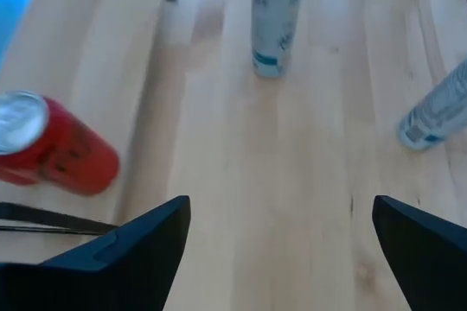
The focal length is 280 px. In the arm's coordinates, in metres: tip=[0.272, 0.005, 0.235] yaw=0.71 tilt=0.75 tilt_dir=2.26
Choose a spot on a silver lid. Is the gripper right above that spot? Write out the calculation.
Silver lid: pixel (11, 117)
Where the gripper would land: (259, 253)
Error right in the image ~ -0.192 m
Error up in the image ~ 0.085 m
Image right, in the arm's axes = (cos(yaw), sin(yaw)) = (cos(0.71), sin(0.71)) = (0.758, 0.652)
Image up, in the arm's axes = (-sin(yaw), cos(yaw)) = (-0.652, 0.758)
Move = error right * image right + error up * image up = -0.192 * (0.758, 0.652) + 0.085 * (-0.652, 0.758) = (-0.201, -0.061) m
Target = tip + move = (0.272, 0.005) + (-0.201, -0.061) = (0.071, -0.056) m
Length of the move = sqrt((-0.201)**2 + (-0.061)**2) = 0.210 m
Lined up (within 0.02 m)? 0.210 >= 0.02, so no
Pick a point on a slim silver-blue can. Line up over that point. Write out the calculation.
Slim silver-blue can: pixel (266, 25)
Where the gripper would land: (259, 253)
Error right in the image ~ 0.007 m
Error up in the image ~ 0.252 m
Image right, in the arm's axes = (cos(yaw), sin(yaw)) = (cos(0.71), sin(0.71)) = (0.758, 0.652)
Image up, in the arm's axes = (-sin(yaw), cos(yaw)) = (-0.652, 0.758)
Move = error right * image right + error up * image up = 0.007 * (0.758, 0.652) + 0.252 * (-0.652, 0.758) = (-0.159, 0.196) m
Target = tip + move = (0.272, 0.005) + (-0.159, 0.196) = (0.113, 0.201) m
Length of the move = sqrt((-0.159)**2 + 0.196**2) = 0.252 m
Lined up already (within 0.02 m)? 0.252 >= 0.02, so no
